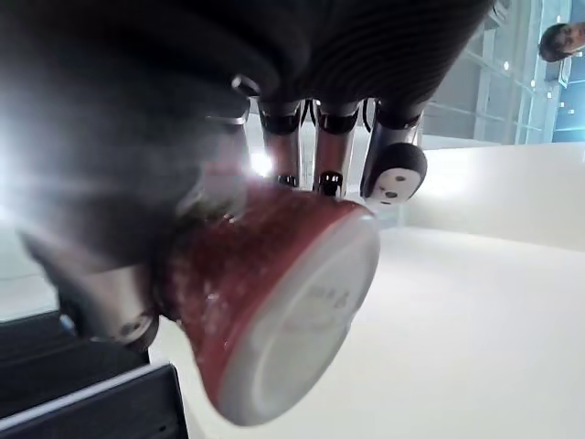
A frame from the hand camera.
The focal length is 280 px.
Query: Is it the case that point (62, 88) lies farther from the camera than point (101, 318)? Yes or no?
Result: no
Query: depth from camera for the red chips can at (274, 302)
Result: It's roughly 0.064 meters from the lens.
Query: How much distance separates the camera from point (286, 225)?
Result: It's roughly 0.074 meters from the lens.
